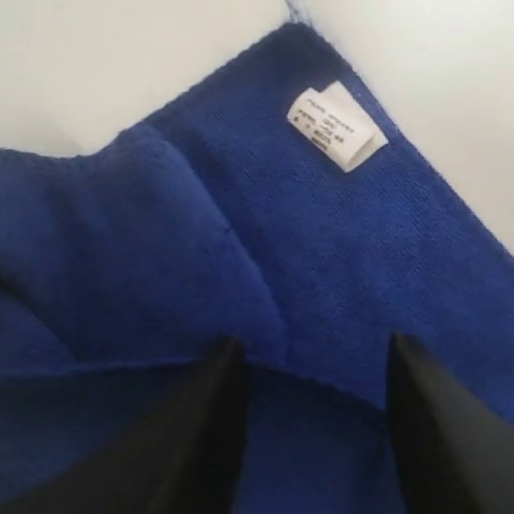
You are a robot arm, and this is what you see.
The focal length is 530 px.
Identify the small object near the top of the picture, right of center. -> It is a white fabric tag with dark printed text.
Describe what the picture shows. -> A blue cloth with a small white printed tag lies partly folded on a pale surface, with the two dark, blurry fingers of a gripper in the foreground.
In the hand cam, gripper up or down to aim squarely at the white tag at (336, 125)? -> up
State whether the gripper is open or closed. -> The gripper is open, with a wide gap between its two dark fingers.
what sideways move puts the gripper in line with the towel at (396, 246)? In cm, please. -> right: 2.3
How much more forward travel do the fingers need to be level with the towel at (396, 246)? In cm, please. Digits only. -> 3.2
